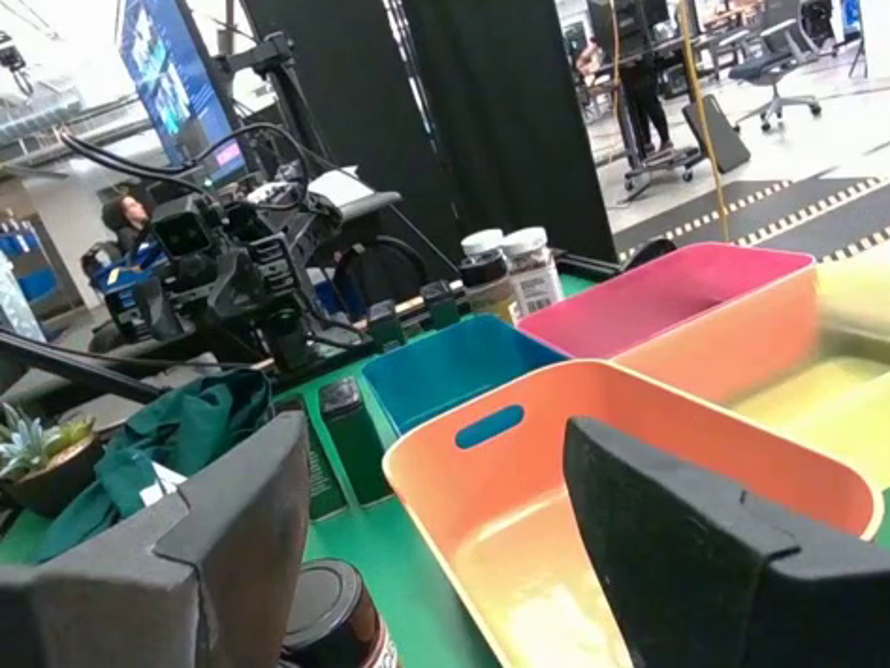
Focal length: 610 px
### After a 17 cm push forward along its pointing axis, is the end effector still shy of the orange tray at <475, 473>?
yes

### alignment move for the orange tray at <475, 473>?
right 4.3 cm; down 15.4 cm

